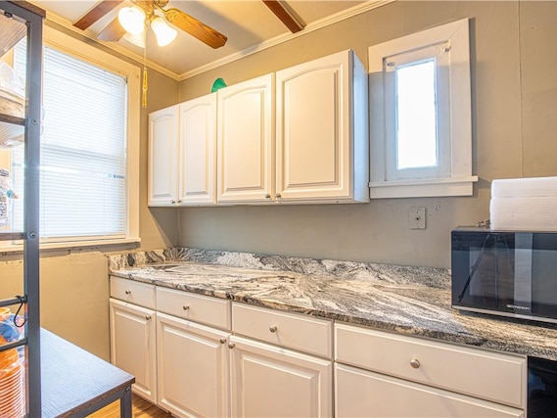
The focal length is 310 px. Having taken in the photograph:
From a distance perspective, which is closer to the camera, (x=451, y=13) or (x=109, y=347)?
(x=451, y=13)

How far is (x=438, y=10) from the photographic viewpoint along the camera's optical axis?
5.48ft

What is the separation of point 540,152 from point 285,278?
1.41 meters

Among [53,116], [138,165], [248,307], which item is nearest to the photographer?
[248,307]

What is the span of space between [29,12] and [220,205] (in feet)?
5.02

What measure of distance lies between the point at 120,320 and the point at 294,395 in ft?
4.44

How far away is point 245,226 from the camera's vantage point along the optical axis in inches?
91.7

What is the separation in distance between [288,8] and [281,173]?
1021 millimetres

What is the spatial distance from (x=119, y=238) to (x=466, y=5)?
2.58 m

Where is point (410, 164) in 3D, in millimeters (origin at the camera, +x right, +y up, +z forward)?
(726, 243, 1717)

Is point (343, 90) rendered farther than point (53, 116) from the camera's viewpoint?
No

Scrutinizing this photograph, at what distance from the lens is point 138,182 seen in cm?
240

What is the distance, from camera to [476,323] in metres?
1.10

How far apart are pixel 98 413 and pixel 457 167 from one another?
256cm

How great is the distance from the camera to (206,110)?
6.94 feet

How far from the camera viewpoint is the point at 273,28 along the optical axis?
2.07 m

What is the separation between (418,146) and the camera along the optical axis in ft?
5.59

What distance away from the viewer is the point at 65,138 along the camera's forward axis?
198 centimetres

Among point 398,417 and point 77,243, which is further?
point 77,243

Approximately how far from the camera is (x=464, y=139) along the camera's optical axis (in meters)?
1.57

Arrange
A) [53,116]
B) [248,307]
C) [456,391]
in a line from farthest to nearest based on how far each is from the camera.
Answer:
[53,116] → [248,307] → [456,391]

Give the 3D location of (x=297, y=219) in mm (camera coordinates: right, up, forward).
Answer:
(124, -73, 2101)

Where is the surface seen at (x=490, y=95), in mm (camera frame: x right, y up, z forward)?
(1043, 559, 1546)
